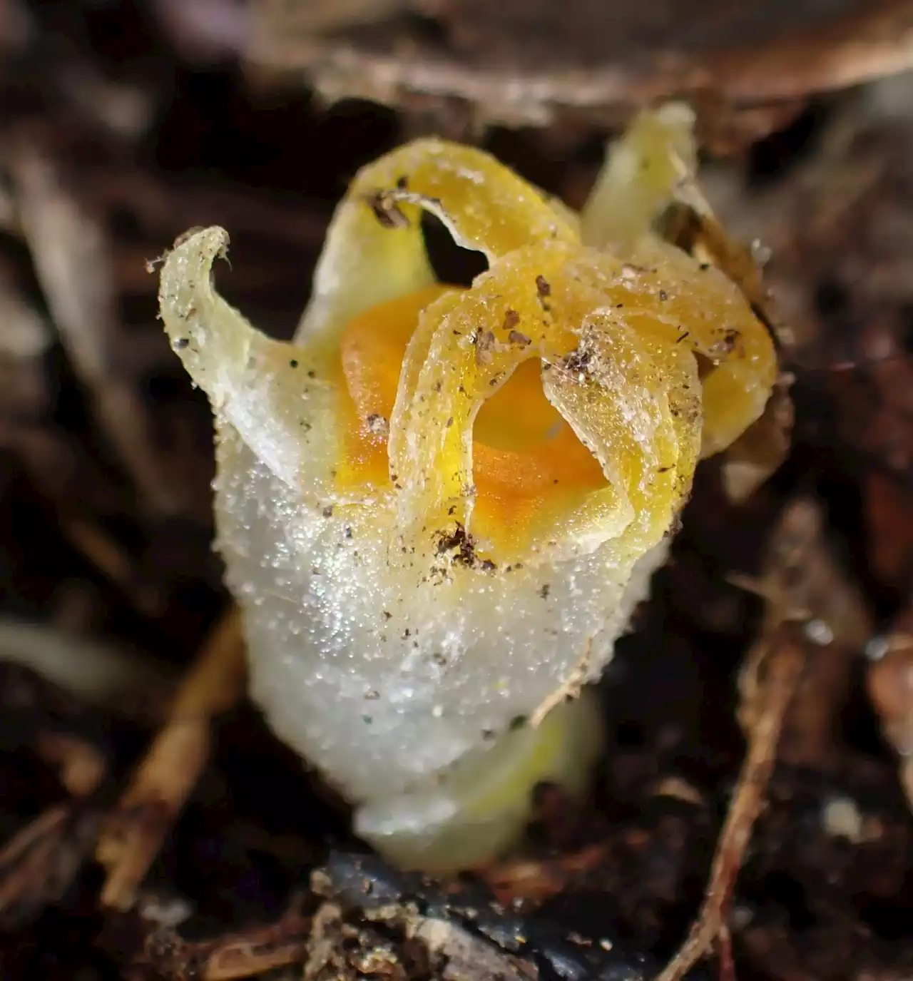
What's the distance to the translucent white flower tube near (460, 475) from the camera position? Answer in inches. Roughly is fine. Maybe 1 in.
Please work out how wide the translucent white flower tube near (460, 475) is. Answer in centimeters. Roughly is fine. It measures about 1 cm.
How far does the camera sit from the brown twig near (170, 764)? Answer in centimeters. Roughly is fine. The depth is 3 cm.
